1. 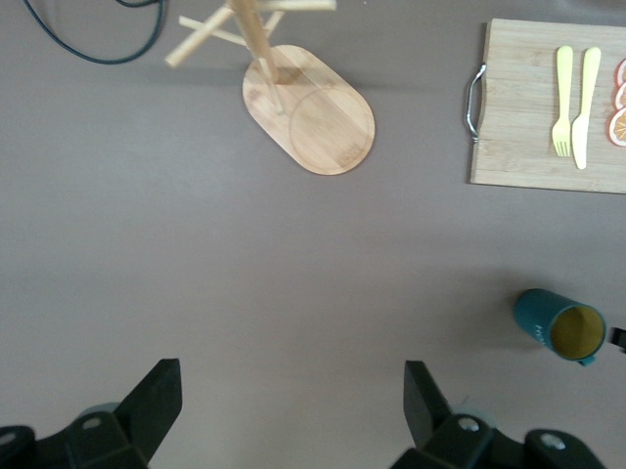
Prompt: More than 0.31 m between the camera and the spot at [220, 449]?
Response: Yes.

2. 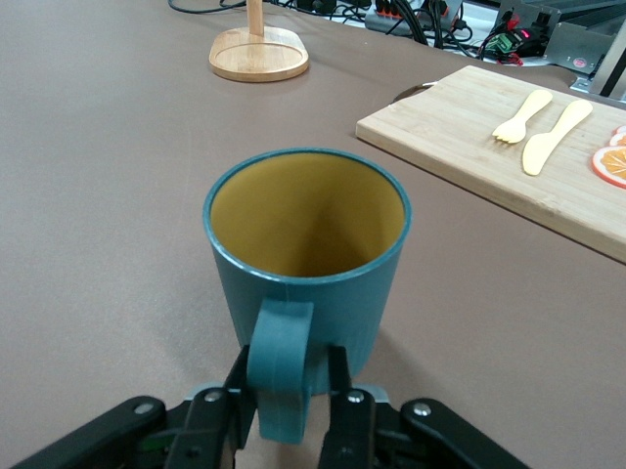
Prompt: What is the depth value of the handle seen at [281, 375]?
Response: 0.121 m.

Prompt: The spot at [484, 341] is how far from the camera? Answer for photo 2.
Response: 0.219 m.

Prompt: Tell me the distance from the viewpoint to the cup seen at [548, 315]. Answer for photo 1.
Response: 0.531 m.

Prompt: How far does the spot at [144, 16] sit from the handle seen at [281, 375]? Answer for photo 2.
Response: 0.806 m.

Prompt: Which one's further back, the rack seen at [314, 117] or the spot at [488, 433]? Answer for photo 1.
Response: The rack seen at [314, 117].

